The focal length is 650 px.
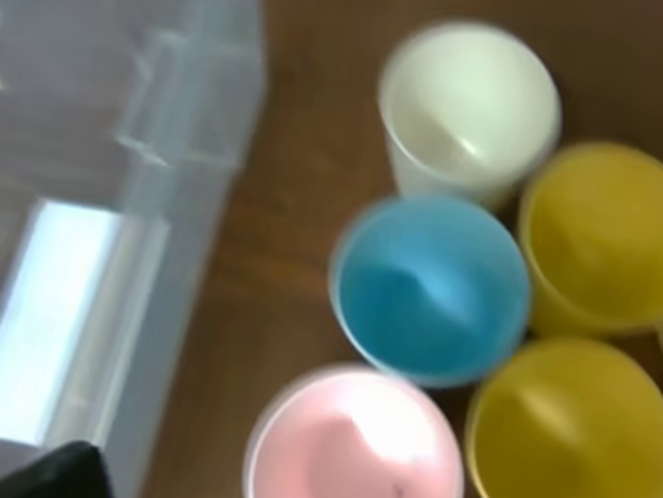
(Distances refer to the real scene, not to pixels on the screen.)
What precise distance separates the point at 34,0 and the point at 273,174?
0.19 m

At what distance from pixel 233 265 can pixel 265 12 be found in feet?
0.53

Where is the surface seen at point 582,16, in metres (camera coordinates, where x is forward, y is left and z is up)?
(0.383, -0.152, 0.140)

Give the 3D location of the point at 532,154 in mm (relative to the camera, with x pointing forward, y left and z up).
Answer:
(272, -86, 40)

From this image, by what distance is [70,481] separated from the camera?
8.4cm

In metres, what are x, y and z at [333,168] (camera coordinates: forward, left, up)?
(0.359, -0.002, 0.044)

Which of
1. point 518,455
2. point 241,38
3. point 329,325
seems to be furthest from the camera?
point 329,325

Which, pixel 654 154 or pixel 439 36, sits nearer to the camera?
pixel 439 36

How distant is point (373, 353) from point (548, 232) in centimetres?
10.3

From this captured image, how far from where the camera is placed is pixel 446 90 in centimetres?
31.3

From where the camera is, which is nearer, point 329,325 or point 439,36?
point 439,36

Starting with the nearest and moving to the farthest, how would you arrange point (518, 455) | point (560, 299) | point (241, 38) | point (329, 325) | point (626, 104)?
1. point (560, 299)
2. point (518, 455)
3. point (241, 38)
4. point (329, 325)
5. point (626, 104)

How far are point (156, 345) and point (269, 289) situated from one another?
0.207 feet

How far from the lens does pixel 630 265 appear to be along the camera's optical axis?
0.28m

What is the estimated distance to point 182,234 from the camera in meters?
0.35

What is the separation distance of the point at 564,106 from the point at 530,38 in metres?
0.05

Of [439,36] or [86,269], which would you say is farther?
[86,269]

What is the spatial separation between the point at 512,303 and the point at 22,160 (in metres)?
0.28

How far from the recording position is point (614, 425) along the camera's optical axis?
0.825 feet

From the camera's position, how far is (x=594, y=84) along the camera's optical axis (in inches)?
14.44

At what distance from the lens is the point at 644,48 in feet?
1.22

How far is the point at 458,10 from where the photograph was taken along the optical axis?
39.0 cm

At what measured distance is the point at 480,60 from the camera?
0.29m
